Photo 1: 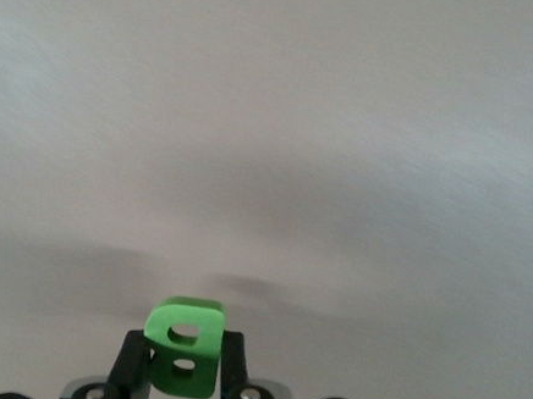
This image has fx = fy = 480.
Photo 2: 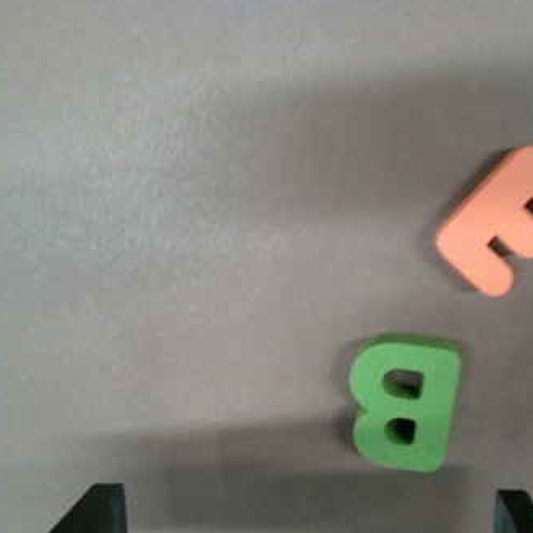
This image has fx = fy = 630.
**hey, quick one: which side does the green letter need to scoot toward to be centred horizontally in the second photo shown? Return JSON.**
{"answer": "left"}

